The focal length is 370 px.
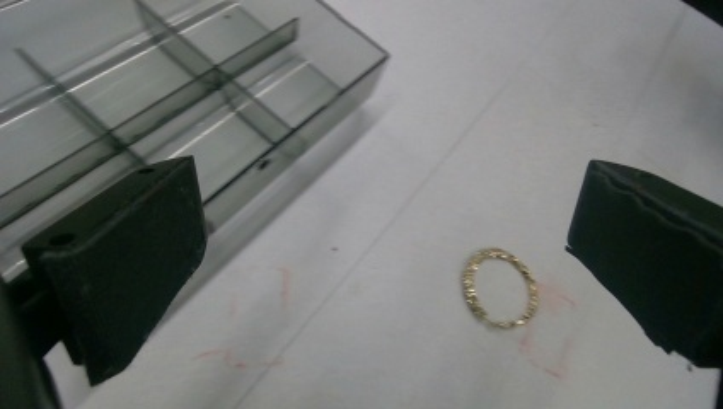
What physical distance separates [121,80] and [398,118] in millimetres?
156

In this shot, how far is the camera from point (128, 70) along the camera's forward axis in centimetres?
19.9

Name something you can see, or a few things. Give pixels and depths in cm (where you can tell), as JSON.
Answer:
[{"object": "ring", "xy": [498, 287]}, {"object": "box", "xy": [186, 103], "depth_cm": 18.9}]

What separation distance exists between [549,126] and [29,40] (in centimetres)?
31.7

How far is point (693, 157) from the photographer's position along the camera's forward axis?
0.293 m

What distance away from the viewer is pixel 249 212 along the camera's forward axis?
18.4cm

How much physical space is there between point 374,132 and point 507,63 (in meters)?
0.134

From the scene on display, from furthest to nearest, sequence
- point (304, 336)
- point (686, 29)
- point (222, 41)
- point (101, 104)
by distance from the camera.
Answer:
point (686, 29) → point (222, 41) → point (101, 104) → point (304, 336)

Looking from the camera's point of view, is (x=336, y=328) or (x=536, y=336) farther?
(x=536, y=336)

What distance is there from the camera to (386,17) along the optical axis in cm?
27.0

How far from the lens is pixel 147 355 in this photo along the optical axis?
5.85 inches

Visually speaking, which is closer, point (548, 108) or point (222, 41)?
point (222, 41)

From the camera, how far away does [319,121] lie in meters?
0.176

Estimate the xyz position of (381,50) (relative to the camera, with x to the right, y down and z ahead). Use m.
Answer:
(0.010, -0.080, 0.190)

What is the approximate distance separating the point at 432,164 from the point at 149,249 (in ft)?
0.588

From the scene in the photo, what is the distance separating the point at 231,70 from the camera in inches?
7.80

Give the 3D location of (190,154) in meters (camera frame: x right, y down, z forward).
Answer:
(-0.087, -0.026, 0.188)

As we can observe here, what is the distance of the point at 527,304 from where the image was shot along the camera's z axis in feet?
0.656
